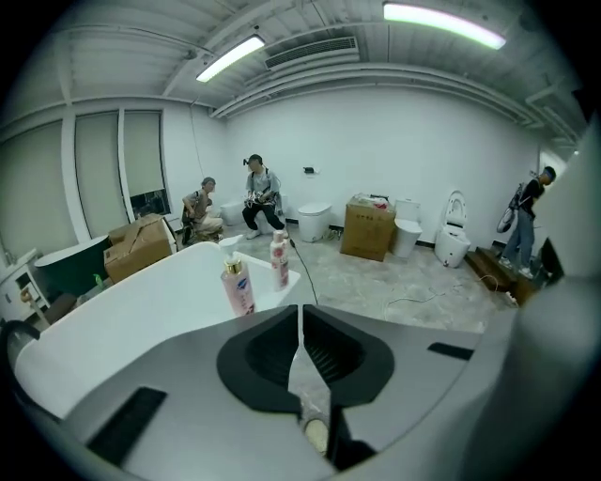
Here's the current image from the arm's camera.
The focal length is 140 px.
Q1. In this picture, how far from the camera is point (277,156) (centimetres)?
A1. 246.0 centimetres

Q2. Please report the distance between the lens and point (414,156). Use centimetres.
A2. 153.3 centimetres

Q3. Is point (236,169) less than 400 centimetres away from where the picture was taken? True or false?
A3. true

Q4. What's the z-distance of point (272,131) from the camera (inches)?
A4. 90.9 inches

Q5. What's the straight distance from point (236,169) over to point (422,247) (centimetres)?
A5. 404.9 centimetres

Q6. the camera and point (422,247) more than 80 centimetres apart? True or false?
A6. true

